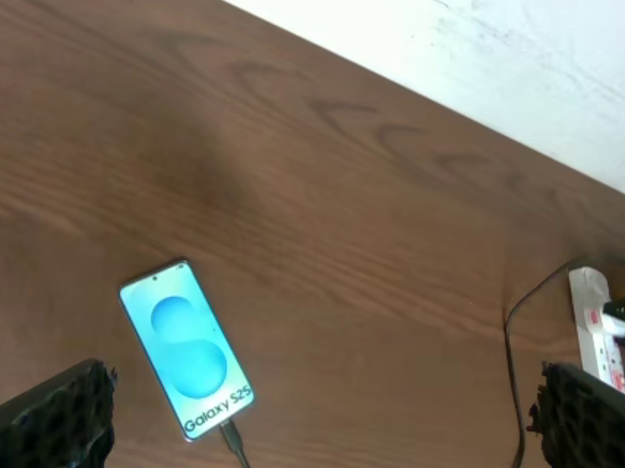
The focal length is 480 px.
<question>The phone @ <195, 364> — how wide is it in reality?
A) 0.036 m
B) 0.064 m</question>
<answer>B</answer>
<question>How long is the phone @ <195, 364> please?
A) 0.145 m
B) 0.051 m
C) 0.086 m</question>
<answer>A</answer>
